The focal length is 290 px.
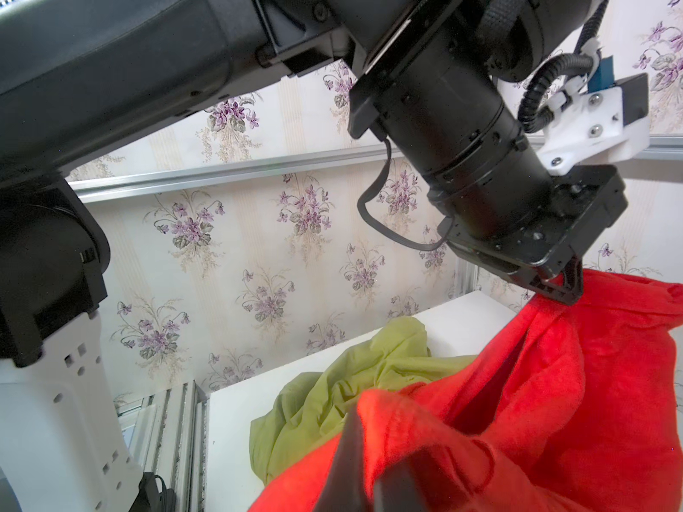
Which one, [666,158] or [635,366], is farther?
[666,158]

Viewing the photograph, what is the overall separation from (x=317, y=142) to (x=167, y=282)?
14.89 inches

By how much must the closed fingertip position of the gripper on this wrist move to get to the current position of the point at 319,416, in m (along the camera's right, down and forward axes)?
(-0.034, 0.152, 0.296)

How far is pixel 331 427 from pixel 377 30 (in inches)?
15.40

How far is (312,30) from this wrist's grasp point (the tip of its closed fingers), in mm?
139

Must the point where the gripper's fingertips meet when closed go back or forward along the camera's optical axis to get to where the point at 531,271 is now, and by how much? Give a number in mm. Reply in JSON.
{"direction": "forward", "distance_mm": 72}

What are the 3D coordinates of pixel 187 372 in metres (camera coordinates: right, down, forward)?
(-0.318, 0.227, 0.629)

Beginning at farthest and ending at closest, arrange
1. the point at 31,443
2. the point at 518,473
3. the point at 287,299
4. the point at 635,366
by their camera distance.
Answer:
the point at 287,299, the point at 31,443, the point at 635,366, the point at 518,473

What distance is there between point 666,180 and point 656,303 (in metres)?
0.43

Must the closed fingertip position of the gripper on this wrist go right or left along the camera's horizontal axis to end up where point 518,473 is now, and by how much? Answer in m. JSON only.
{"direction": "right", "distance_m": 0.037}

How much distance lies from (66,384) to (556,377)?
0.33 meters

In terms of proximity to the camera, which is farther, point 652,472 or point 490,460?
point 652,472

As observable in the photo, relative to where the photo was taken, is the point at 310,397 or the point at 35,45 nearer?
the point at 35,45

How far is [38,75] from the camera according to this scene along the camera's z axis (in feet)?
0.42

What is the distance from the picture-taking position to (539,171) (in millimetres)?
152

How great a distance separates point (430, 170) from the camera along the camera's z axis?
0.15 metres

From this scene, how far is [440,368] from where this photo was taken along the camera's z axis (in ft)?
1.35

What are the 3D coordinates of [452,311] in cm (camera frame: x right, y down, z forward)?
(29.0, 13.5, 72.5)

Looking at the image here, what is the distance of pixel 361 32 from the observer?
0.373 feet

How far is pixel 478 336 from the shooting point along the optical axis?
63.2 centimetres

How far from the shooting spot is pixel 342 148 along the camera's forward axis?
1.969 ft

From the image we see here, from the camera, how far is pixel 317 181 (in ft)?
1.98

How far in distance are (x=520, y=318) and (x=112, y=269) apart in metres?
0.61

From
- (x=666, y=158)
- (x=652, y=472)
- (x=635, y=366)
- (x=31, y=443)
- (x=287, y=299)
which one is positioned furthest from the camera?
(x=287, y=299)

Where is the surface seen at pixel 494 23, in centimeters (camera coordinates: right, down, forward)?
(6.7, -9.4, 11.9)

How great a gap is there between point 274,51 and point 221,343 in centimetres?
61.7

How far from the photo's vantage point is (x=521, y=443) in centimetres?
14.1
